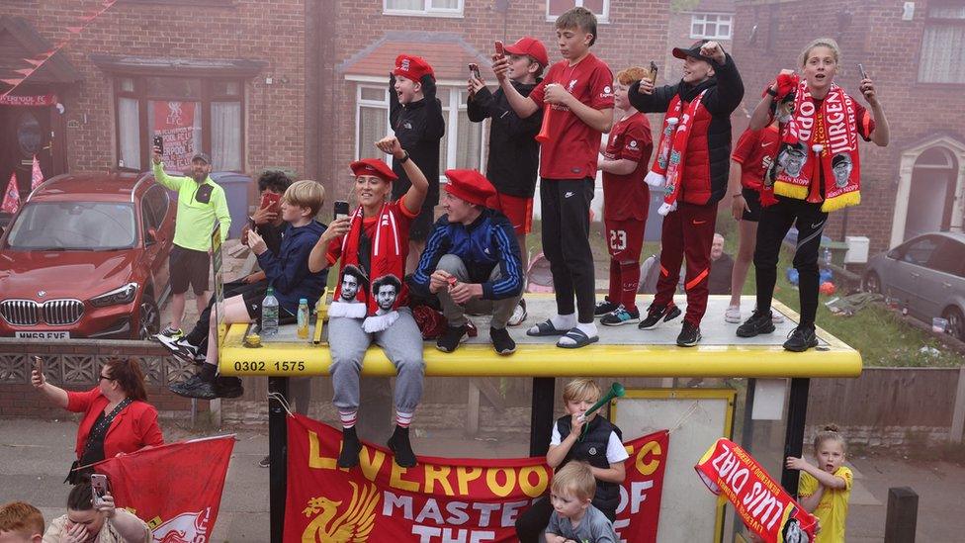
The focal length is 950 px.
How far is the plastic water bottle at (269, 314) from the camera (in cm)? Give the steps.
Edge pixels: (271, 288), (268, 336)
Actual span ≈ 30.1 cm
Span in pixels = √((271 - 268)² + (336 - 288)²) = 48 px
Distance from the camera = focal length × actual span / span in pixels = 950 × 30.1 / 48 = 595.7 cm
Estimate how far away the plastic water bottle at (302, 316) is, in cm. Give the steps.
Edge pixels: (303, 298), (303, 339)
Actual span ≈ 25.8 cm
Span in pixels = 339 - 298 = 41 px
Distance from the camera = focal length × actual span / span in pixels = 950 × 25.8 / 41 = 597.8 cm
